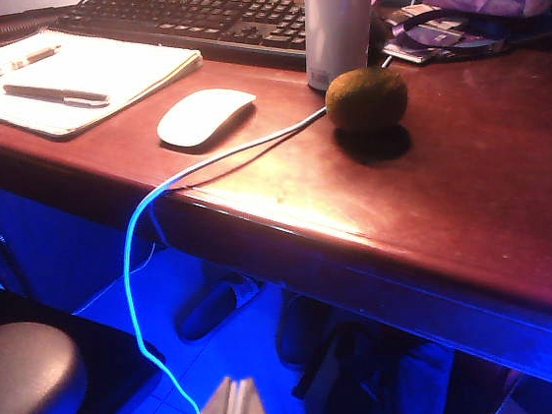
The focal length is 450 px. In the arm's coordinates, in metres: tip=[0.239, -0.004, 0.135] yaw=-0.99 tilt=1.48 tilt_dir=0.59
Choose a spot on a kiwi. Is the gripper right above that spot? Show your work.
Kiwi: pixel (366, 97)
Spot straight below the gripper: below the image
Error right in the image ≈ 0.072 m
Error up in the image ≈ 0.295 m
Image right, in the arm's axes = (cos(yaw), sin(yaw)) = (cos(-0.99), sin(-0.99)) = (0.549, -0.836)
Image up, in the arm's axes = (-sin(yaw), cos(yaw)) = (0.836, 0.549)
Move = error right · image right + error up · image up = 0.072 · (0.549, -0.836) + 0.295 · (0.836, 0.549) = (0.286, 0.102) m
Target = tip + move = (0.239, -0.004) + (0.286, 0.102) = (0.525, 0.098) m
Length of the move = √(0.286² + 0.102²) = 0.304 m
Lined up (within 0.02 m)? 0.304 ≥ 0.02, so no
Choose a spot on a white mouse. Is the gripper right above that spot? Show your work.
White mouse: pixel (196, 117)
Spot straight below the gripper: below the image
Error right in the image ≈ -0.080 m
Error up in the image ≈ 0.332 m
Image right, in the arm's axes = (cos(yaw), sin(yaw)) = (cos(-0.99), sin(-0.99)) = (0.549, -0.836)
Image up, in the arm's axes = (-sin(yaw), cos(yaw)) = (0.836, 0.549)
Move = error right · image right + error up · image up = -0.080 · (0.549, -0.836) + 0.332 · (0.836, 0.549) = (0.234, 0.249) m
Target = tip + move = (0.239, -0.004) + (0.234, 0.249) = (0.473, 0.245) m
Length of the move = √(0.234² + 0.249²) = 0.342 m
Lined up (within 0.02 m)? 0.342 ≥ 0.02, so no
